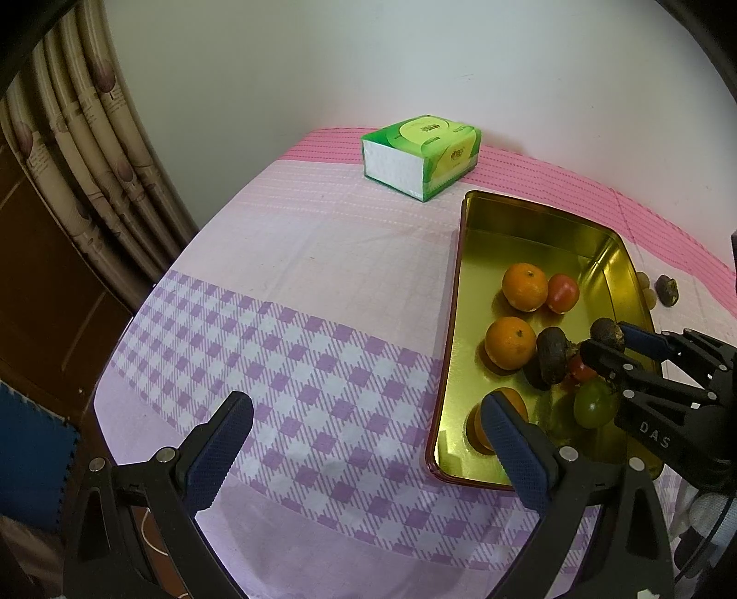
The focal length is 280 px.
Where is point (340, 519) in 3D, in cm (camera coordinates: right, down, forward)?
(-1.6, 12.9, 14.2)

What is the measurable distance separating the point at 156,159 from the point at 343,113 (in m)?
0.734

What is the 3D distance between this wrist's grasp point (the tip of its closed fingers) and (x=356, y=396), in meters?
0.061

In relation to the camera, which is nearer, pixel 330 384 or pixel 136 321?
pixel 330 384

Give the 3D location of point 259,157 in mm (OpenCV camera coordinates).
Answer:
(-262, -376, 581)

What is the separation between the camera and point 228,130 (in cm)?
52.7

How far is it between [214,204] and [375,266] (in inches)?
31.69

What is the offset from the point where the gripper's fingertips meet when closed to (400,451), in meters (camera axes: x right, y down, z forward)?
(0.022, 0.054, 0.035)

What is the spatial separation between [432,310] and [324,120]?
458 mm

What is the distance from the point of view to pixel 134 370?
212mm

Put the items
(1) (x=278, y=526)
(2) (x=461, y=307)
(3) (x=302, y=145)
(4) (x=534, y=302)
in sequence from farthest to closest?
(3) (x=302, y=145) → (2) (x=461, y=307) → (4) (x=534, y=302) → (1) (x=278, y=526)

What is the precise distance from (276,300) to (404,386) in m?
0.130

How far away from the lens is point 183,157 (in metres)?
0.643

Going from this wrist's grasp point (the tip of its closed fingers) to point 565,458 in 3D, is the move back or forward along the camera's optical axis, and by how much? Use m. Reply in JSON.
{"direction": "back", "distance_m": 0.071}

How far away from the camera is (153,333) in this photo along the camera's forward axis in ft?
0.767

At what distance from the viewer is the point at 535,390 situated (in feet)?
0.575

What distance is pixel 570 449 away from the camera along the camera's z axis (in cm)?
6.2

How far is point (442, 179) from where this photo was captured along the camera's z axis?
0.966 ft

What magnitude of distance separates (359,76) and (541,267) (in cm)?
41.9

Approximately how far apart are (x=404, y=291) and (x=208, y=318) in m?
0.181

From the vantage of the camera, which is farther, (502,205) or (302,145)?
(302,145)

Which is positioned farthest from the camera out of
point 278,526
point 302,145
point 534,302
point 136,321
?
point 302,145

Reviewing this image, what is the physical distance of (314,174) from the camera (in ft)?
1.166

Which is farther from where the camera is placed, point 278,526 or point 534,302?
point 534,302

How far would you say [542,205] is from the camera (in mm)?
213

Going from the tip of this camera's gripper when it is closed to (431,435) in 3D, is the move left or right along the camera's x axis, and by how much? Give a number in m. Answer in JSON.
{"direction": "right", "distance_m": 0.032}

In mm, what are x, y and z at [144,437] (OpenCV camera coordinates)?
(-196, 110, 175)
